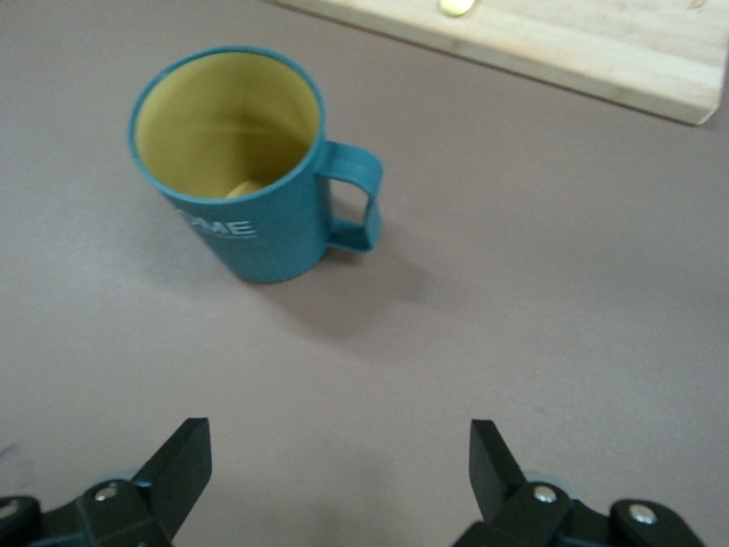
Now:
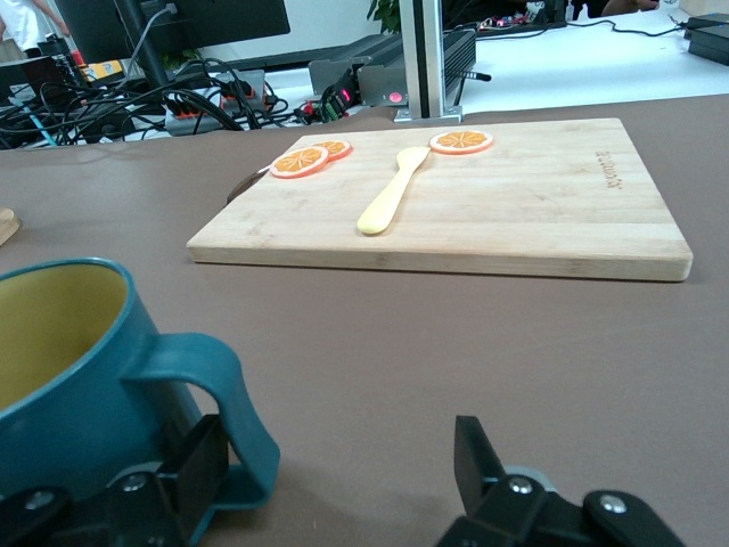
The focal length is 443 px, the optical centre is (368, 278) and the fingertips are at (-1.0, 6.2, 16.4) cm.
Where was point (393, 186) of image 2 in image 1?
out of view
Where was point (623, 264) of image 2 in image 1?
[659, 101]
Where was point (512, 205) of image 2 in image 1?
[591, 9]
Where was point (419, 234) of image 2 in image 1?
[497, 25]
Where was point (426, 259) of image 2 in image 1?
[496, 55]
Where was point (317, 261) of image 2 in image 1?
[395, 32]
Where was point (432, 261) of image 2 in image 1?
[500, 58]
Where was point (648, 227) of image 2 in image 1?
[699, 68]
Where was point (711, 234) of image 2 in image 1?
out of view
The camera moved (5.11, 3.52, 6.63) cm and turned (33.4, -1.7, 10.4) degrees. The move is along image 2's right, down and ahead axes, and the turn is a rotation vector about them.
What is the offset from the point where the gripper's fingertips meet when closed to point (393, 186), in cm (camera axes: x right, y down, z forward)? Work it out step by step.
Match in image 1: out of view, so can't triangulate
Depth: about 34.8 cm
Right of the camera = (x - centre x) * depth / focal length = (393 - 368) * 34.8 / 443 = 2.0 cm
Down from the camera = (y - centre y) * depth / focal length = (186 - 278) * 34.8 / 443 = -7.2 cm
From the fingertips = (right, down, depth) - fingertips = (2.0, -7.2, 34.8) - (-1.0, 6.2, 16.4) = (3.0, -13.4, 18.4) cm
Would the fingertips close on that exact spot? no
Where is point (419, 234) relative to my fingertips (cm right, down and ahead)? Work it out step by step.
Match in image 1: (497, 25)
Lens distortion: small
Corrected for the turn = (497, 25) rotated by (-33.4, 1.7, -10.4) degrees = (473, 287)
Disparity in x = 473 - 419 = 54 px
Pixels from centre = 473 - 368 = 105 px
Depth = (focal length * move right - pixels from centre * move ahead) / disparity = (443 * 5.11 - 105 * 6.63) / 54 = (2263.73 - 696.15) / 54 = 1567.58 / 54 = 29.0 cm
Right of the camera = (x - centre x) * depth / focal length = (419 - 368) * 29.0 / 443 = 3.3 cm
Down from the camera = (y - centre y) * depth / focal length = (234 - 278) * 29.0 / 443 = -2.9 cm
From the fingertips = (right, down, depth) - fingertips = (3.3, -2.9, 29.0) - (-1.0, 6.2, 16.4) = (4.3, -9.1, 12.6) cm
Would the fingertips close on that exact spot? no
